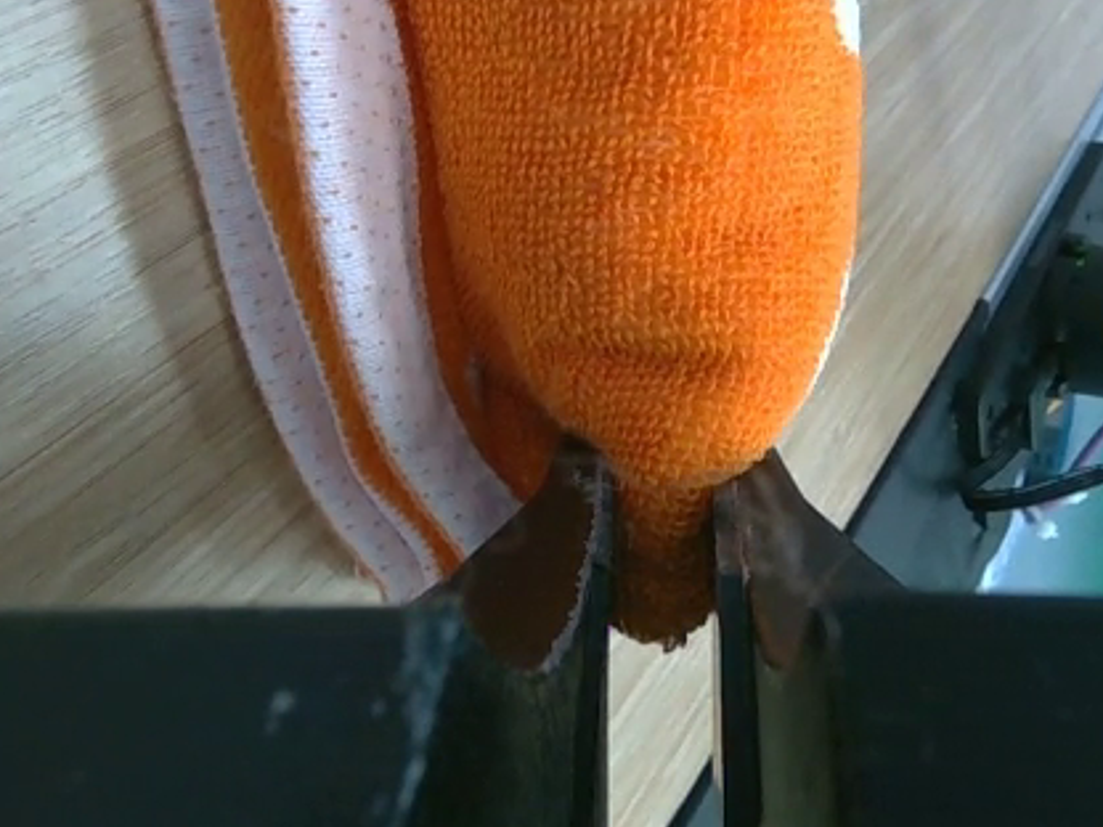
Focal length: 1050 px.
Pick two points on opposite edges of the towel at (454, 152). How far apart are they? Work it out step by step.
Actual size ≈ 7.7 cm
Opposite edges: (192, 152), (857, 152)
Apparent size = 857 − 192 = 665 px
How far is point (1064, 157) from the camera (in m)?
0.468
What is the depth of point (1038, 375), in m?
0.413
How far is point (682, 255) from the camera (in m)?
0.111
